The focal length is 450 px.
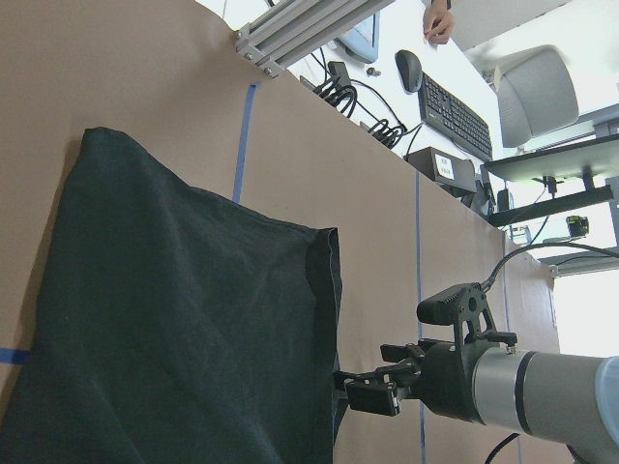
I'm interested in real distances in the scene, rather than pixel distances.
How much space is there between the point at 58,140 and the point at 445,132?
106.2 centimetres

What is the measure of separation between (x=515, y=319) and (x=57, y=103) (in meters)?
1.052

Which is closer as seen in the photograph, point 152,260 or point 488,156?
point 152,260

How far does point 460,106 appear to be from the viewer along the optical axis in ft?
4.404

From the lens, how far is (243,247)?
19.37 inches

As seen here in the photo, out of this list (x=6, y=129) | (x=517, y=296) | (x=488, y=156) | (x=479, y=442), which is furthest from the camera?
(x=488, y=156)

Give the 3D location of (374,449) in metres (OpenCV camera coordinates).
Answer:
(0.086, 0.287, 0.599)

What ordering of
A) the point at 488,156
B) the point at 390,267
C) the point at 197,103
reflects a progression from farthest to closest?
the point at 488,156
the point at 390,267
the point at 197,103

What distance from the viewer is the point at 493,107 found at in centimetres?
162.9

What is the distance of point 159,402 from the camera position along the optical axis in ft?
1.256

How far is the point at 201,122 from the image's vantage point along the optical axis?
0.488 metres

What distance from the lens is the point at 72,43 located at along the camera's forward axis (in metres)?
0.395

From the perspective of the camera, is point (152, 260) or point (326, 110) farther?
point (326, 110)

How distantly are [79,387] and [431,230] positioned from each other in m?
0.663

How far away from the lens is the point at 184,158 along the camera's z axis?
464 millimetres

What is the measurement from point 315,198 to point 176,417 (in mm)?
326

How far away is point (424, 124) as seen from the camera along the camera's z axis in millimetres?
1159

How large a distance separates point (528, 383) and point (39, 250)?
415 millimetres

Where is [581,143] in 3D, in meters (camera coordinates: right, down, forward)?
(0.550, -0.184, 0.907)

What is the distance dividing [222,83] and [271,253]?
0.205 metres

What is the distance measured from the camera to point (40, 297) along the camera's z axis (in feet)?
1.096

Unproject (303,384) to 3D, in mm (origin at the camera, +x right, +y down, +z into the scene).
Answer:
(-8, 171, 513)

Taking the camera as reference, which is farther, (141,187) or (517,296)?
(517,296)
